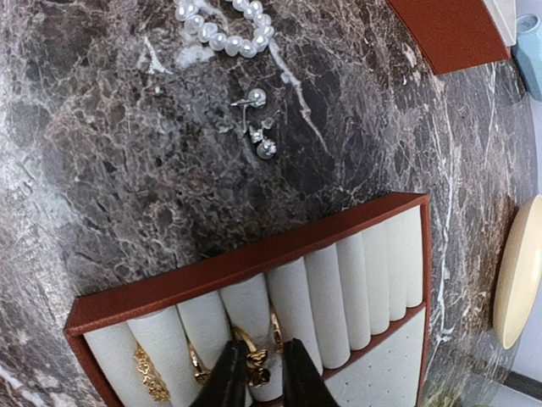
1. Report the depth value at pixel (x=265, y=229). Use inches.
4.5
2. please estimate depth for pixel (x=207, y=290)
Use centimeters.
8.2
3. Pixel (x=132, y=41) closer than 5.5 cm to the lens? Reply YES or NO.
NO
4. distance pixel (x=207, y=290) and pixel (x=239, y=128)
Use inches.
2.4
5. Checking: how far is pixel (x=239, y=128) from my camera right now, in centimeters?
10.7
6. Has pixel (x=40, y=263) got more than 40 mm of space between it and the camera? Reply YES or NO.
YES
